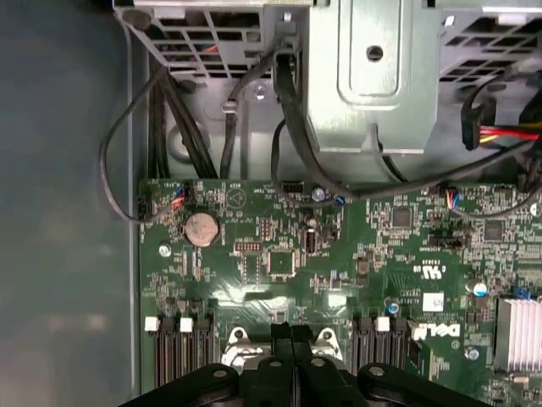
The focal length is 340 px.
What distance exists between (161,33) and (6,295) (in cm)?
11.9

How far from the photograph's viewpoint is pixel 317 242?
0.196m

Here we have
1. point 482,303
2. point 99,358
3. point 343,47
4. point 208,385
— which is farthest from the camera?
point 482,303

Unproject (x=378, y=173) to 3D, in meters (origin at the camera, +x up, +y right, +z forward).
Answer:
(0.023, 0.070, 0.218)

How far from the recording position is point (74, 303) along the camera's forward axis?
14.5 cm

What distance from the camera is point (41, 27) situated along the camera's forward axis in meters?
0.122

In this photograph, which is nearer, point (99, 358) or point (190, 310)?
point (99, 358)

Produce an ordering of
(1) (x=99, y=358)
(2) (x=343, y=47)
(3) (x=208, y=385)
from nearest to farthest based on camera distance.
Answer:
(3) (x=208, y=385)
(2) (x=343, y=47)
(1) (x=99, y=358)

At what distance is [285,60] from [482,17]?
0.256 ft

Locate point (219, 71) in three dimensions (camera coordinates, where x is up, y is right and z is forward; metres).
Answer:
(0.080, -0.030, 0.196)

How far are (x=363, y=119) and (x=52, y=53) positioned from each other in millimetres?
121

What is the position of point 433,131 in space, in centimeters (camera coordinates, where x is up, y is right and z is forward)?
(5.0, 10.6, 21.8)

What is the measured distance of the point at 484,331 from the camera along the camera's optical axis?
0.211 meters

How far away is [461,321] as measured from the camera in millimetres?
211

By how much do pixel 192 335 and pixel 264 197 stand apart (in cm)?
9.7

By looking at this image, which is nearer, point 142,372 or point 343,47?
point 343,47

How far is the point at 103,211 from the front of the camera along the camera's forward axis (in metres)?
0.171

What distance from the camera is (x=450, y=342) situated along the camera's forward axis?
8.34 inches

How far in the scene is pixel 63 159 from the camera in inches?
5.38

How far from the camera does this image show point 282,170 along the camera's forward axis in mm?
219

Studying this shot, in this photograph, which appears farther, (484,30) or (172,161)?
(172,161)

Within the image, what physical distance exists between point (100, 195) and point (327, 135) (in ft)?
0.383

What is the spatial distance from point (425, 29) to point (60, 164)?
0.150 meters
